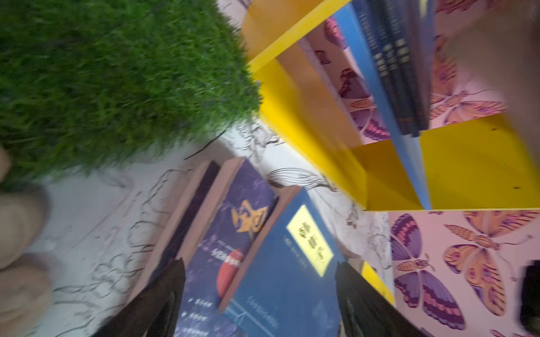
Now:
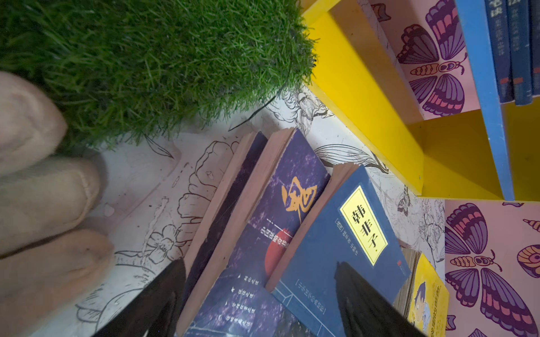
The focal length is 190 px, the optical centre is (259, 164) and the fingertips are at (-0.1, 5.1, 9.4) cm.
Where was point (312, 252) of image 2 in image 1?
[263, 269]
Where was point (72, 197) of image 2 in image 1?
[9, 234]
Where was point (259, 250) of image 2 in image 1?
[211, 271]
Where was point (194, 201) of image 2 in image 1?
[147, 229]
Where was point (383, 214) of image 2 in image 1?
[326, 228]
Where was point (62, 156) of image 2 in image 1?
[2, 192]
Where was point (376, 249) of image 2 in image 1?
[323, 261]
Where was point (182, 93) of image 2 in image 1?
[135, 129]
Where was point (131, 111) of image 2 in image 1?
[81, 146]
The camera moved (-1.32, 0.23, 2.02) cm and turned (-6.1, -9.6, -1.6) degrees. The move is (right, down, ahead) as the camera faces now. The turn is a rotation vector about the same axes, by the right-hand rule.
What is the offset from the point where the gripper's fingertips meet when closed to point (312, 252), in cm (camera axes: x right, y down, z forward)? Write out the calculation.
In image 1: (263, 269)
Lens distortion: small
With the camera's turn undone = (263, 269) rotated by (6.1, 9.6, 1.6) degrees = (292, 246)
Shift in x = 292 - 312 = -20 px
Pixels from centre = 292 - 259 = 33 px
Depth = (focal length * move right - pixels from centre * move ahead) / shift = (190 * (-1.32) - 33 * 2.02) / (-20) = (-250.8 - 66.66) / (-20) = -317.46 / (-20) = 15.9 cm
Right of the camera: about 4.4 cm
Down from the camera: about 7.0 cm
Offset = (right, down, depth) - fingertips = (4.4, 7.0, 15.9) - (-0.1, 5.1, 9.4) = (4.5, 1.9, 6.5) cm
Between the fingers? no
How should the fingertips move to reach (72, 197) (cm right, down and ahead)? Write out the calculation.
In image 1: (9, 234)
Lens distortion: small, but non-square pixels can throw off triangulation
Depth: about 9.4 cm
Right of the camera = (x - centre x) * depth / focal length = (72 - 259) * 9.4 / 190 = -9.3 cm
Down from the camera = (y - centre y) * depth / focal length = (197 - 164) * 9.4 / 190 = 1.6 cm
Offset = (right, down, depth) - fingertips = (-9.3, 1.6, 9.4) - (-0.1, 5.1, 9.4) = (-9.2, -3.5, 0.0) cm
Between the fingers? no
